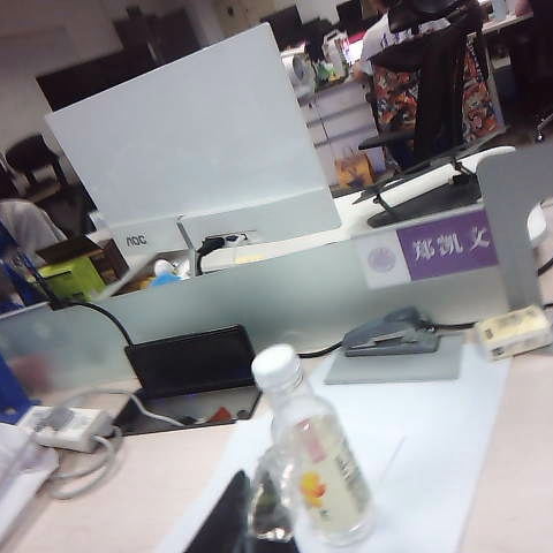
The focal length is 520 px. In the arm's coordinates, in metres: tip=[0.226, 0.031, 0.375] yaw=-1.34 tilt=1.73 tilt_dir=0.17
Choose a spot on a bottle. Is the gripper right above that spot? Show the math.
Bottle: pixel (311, 462)
Going straight down, the gripper lands: below the picture
Error right in the picture ≈ -0.076 m
Error up in the picture ≈ 0.284 m
Picture right, in the arm's axes = (cos(yaw), sin(yaw)) = (cos(-1.34), sin(-1.34)) = (0.229, -0.973)
Picture up, in the arm's axes = (-sin(yaw), cos(yaw)) = (0.973, 0.229)
Move = error right × picture right + error up × picture up = -0.076 × (0.229, -0.973) + 0.284 × (0.973, 0.229) = (0.259, 0.139) m
Target = tip + move = (0.226, 0.031) + (0.259, 0.139) = (0.485, 0.170) m
Length of the move = √(0.259² + 0.139²) = 0.294 m
Lined up (within 0.02 m)? 0.294 ≥ 0.02, so no
